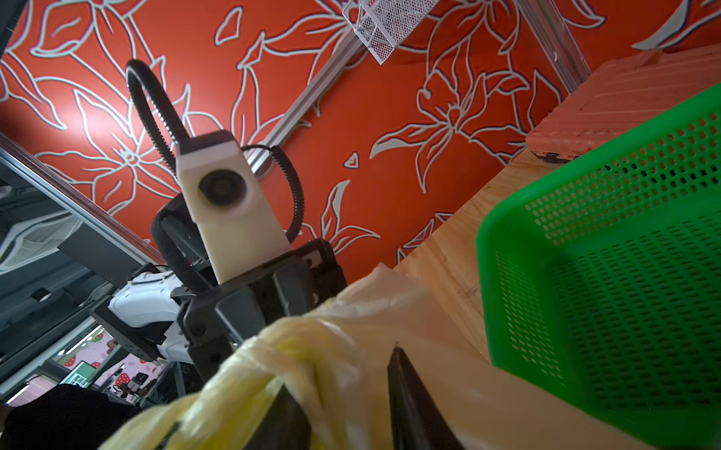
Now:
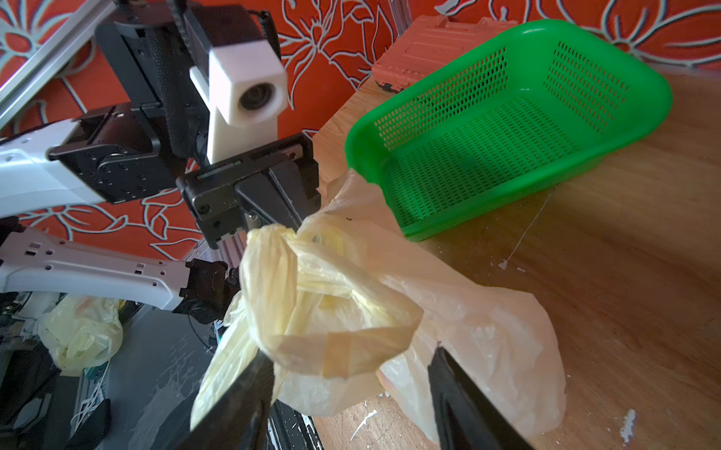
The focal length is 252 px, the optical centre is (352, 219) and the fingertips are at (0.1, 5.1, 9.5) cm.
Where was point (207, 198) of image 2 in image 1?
[197, 318]
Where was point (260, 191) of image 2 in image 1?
[241, 308]
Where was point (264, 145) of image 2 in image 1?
[283, 253]
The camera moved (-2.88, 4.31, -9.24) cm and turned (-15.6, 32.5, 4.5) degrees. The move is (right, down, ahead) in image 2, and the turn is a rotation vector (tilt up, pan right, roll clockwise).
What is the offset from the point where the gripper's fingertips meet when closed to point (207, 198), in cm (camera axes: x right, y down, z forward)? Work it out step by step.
Same point in image 1: (197, 318)
Lens distortion: small
Without the rotation = (197, 318) rotated by (15.6, -32.5, -4.5) degrees = (-94, 318)
Parallax in x = -94 - 207 = -301 px
Pixels from centre = -94 - 352 = -446 px
Depth = (focal length × move right - pixels from centre × move ahead) / parallax = (252 × (-2.88) - (-446) × (-9.24)) / (-301) = (-725.76 - 4121.04) / (-301) = -4846.8 / (-301) = 16.1 cm
Right of the camera = (x - centre x) × depth / focal length = (207 - 352) × 16.1 / 252 = -9.3 cm
Down from the camera = (y - centre y) × depth / focal length = (198 - 219) × 16.1 / 252 = -1.3 cm
Offset = (right, down, depth) - fingertips = (-9.3, -1.3, 16.1) - (0.1, 5.1, 9.5) = (-9.4, -6.4, 6.6) cm
Between the fingers? no
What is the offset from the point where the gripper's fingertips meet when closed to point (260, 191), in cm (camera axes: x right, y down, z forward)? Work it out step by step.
Same point in image 1: (241, 308)
Lens distortion: small
Without the rotation = (241, 308) rotated by (15.6, -32.5, -4.5) degrees = (13, 283)
Parallax in x = 13 - 260 = -247 px
Pixels from centre = 13 - 352 = -339 px
Depth = (focal length × move right - pixels from centre × move ahead) / parallax = (252 × (-2.88) - (-339) × (-9.24)) / (-247) = (-725.76 - 3132.36) / (-247) = -3858.12 / (-247) = 15.6 cm
Right of the camera = (x - centre x) × depth / focal length = (260 - 352) × 15.6 / 252 = -5.7 cm
Down from the camera = (y - centre y) × depth / focal length = (191 - 219) × 15.6 / 252 = -1.7 cm
Offset = (right, down, depth) - fingertips = (-5.7, -1.7, 15.6) - (0.1, 5.1, 9.5) = (-5.8, -6.8, 6.1) cm
Between the fingers? no
